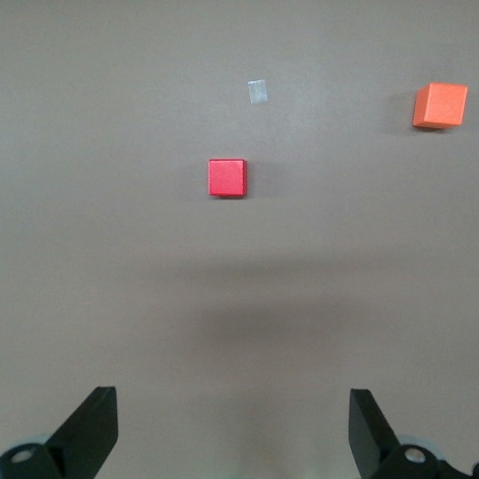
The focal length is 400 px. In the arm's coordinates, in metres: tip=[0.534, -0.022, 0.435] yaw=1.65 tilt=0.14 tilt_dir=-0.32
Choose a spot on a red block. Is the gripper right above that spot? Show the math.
Red block: pixel (228, 173)
Spot straight below the gripper: (268, 226)
Error right in the image ≈ -0.052 m
Error up in the image ≈ 0.081 m
Image right, in the arm's axes = (cos(yaw), sin(yaw)) = (cos(1.65), sin(1.65)) = (-0.079, 0.997)
Image up, in the arm's axes = (-sin(yaw), cos(yaw)) = (-0.997, -0.079)
Move = error right × image right + error up × image up = -0.052 × (-0.079, 0.997) + 0.081 × (-0.997, -0.079) = (-0.077, -0.058) m
Target = tip + move = (0.534, -0.022) + (-0.077, -0.058) = (0.457, -0.080) m
Length of the move = √((-0.077)² + (-0.058)²) = 0.096 m
Lined up (within 0.02 m)? 0.096 ≥ 0.02, so no
